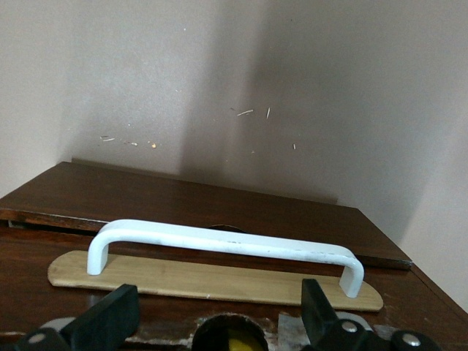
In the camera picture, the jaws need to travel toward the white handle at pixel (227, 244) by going up.
